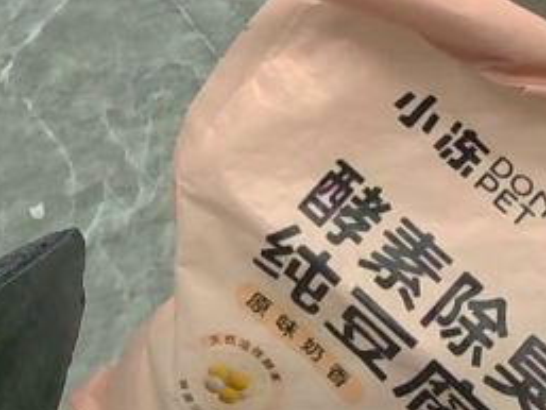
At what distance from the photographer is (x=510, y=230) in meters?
0.259

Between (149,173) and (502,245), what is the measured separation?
0.298 m

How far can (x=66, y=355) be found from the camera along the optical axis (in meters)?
0.148

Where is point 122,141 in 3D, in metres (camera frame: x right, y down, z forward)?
(-0.093, -0.040, 0.531)

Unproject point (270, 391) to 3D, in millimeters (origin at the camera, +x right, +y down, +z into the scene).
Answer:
(0, 66, 299)

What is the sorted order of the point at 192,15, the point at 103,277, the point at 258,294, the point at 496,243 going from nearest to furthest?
the point at 496,243 < the point at 258,294 < the point at 103,277 < the point at 192,15

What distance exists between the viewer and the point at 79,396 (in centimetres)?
41.6

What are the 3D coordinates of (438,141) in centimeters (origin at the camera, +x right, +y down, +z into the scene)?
(5.2, -2.0, 25.9)

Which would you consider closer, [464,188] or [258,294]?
[464,188]

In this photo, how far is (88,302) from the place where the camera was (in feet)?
1.500

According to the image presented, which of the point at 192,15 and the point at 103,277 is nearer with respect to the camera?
the point at 103,277

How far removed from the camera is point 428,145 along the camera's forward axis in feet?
0.852

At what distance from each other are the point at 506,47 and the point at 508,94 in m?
0.027

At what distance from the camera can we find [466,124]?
0.255 m

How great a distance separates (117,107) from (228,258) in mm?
286

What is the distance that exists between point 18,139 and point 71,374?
164 mm

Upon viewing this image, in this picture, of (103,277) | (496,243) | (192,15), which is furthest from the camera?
(192,15)

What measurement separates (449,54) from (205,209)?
0.098 metres

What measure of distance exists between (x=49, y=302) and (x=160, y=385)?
199 millimetres

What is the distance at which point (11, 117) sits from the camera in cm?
53.1

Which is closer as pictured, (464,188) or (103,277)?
(464,188)

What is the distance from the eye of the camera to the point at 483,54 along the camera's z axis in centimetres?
22.8

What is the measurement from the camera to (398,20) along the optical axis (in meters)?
0.226
